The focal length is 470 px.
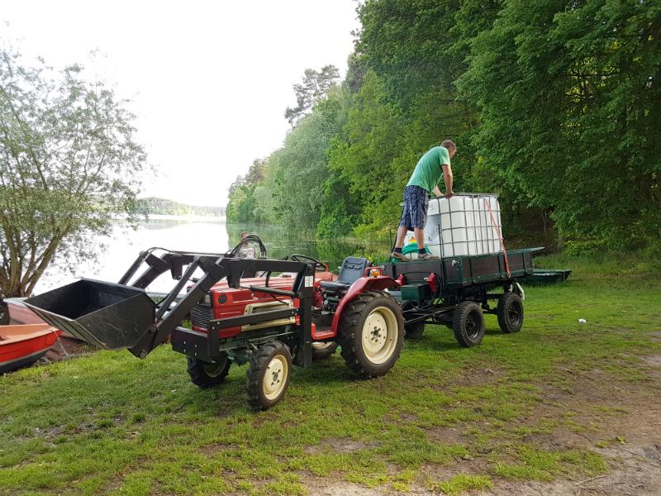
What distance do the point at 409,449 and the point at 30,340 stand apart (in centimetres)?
539

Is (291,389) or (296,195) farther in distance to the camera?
(296,195)

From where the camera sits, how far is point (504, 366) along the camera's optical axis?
5.70 m

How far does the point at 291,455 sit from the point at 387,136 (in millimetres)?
26173

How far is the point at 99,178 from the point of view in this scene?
43.1ft

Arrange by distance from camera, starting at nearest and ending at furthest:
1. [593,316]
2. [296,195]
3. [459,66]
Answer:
[593,316]
[459,66]
[296,195]

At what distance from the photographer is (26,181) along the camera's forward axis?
12047 millimetres

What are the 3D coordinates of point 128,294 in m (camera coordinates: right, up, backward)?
(-1.68, -0.39, -3.87)

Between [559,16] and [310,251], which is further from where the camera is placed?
[310,251]

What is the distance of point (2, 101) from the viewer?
38.9ft

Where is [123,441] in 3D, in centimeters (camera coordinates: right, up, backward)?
(-167, -156, -376)

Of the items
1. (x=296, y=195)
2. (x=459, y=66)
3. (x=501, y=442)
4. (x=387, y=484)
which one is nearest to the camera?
(x=387, y=484)

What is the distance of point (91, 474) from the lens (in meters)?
3.24

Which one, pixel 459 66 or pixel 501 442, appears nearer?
pixel 501 442

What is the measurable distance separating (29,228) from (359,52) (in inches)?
623

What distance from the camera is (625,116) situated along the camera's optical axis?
11242 millimetres

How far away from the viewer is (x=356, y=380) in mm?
5258

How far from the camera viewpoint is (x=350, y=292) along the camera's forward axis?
5305mm

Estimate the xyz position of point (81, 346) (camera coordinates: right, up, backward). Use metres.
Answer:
(-4.07, -1.61, -7.60)

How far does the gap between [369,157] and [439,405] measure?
26.1 metres

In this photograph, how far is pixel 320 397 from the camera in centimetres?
472

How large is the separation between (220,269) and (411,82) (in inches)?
725

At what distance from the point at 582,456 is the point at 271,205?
52.4m
